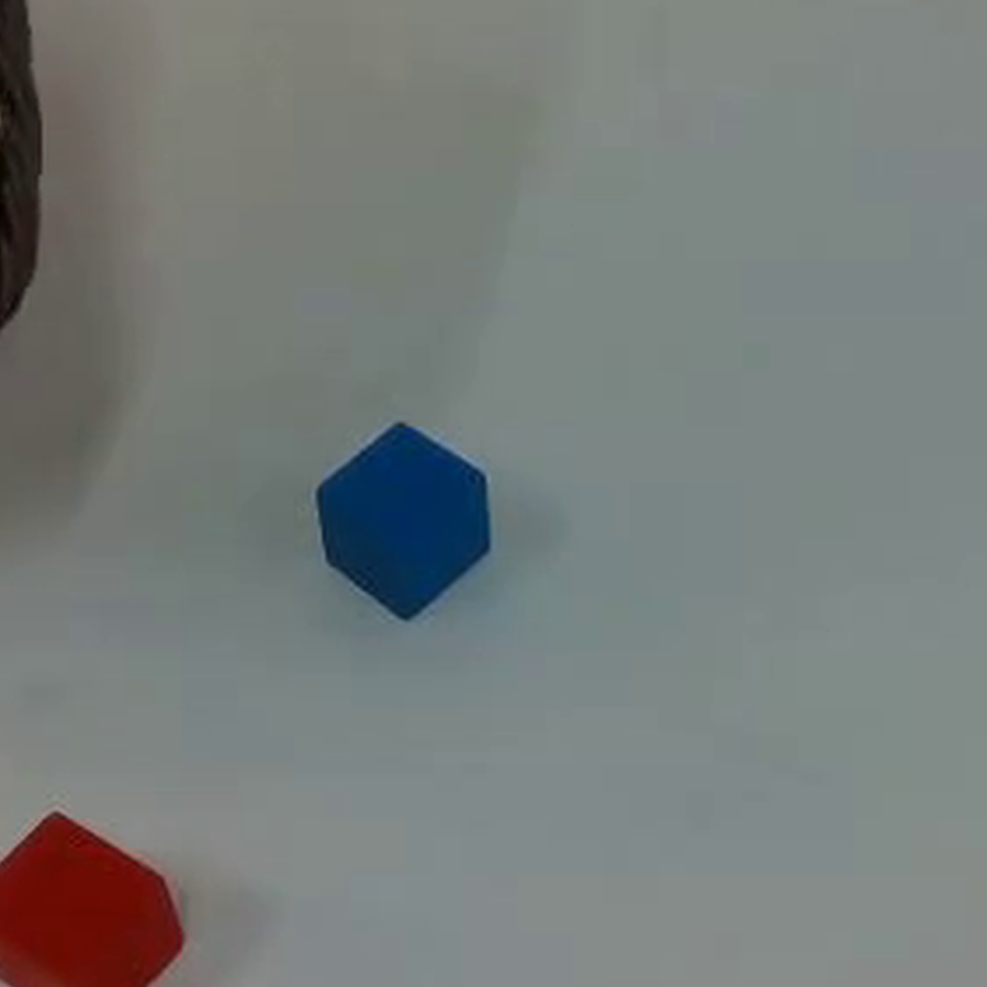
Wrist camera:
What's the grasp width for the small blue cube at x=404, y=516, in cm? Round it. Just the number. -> 4
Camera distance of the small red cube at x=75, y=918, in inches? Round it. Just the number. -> 17
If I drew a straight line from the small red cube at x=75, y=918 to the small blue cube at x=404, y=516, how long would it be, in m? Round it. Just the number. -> 0.12
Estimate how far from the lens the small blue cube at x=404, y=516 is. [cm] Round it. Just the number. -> 49
